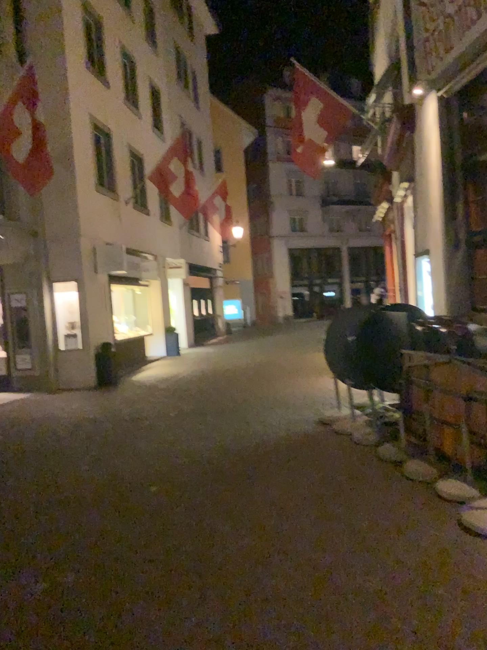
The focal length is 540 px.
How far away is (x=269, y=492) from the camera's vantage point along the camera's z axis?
3996 millimetres

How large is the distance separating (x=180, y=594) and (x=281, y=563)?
57 centimetres

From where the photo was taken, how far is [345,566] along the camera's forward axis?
285cm

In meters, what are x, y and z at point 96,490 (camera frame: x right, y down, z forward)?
(-1.23, 1.45, 4.56)

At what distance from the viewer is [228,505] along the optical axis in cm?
385

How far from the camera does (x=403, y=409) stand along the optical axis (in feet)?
15.6

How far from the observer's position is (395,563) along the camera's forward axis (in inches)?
110

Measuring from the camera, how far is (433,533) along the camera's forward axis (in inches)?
121

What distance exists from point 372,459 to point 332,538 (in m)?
1.32

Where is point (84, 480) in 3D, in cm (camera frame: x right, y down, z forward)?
(-143, 146, 487)

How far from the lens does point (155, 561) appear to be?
3180 mm

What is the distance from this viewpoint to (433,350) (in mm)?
4492

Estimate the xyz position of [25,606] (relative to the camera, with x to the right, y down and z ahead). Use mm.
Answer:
(-1164, 1548, 2900)

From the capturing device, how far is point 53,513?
4164 millimetres
